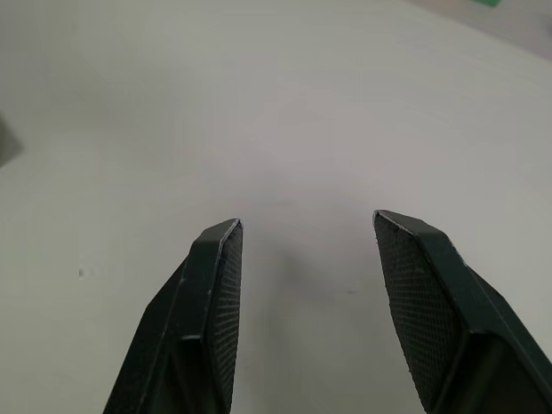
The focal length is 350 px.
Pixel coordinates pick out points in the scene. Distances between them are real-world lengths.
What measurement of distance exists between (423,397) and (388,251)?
0.033 metres

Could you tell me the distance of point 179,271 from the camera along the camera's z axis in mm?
70

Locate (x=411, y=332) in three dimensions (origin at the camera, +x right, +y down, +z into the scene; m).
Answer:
(0.029, 0.027, 0.075)

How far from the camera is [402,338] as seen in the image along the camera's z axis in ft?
0.261

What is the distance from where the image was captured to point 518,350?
5.7cm

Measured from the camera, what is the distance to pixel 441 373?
0.063m

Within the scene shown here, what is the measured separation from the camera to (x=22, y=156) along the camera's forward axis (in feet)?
0.569

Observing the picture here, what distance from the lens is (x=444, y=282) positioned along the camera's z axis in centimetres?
6.3

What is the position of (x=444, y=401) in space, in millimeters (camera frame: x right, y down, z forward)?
(31, 36, 64)

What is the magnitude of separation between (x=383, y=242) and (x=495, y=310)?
35mm

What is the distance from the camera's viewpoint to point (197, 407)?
0.064 metres

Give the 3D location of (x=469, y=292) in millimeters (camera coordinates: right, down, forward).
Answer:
(34, 15, 61)

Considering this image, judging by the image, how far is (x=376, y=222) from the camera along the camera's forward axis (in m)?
0.097

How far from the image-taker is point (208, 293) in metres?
0.064
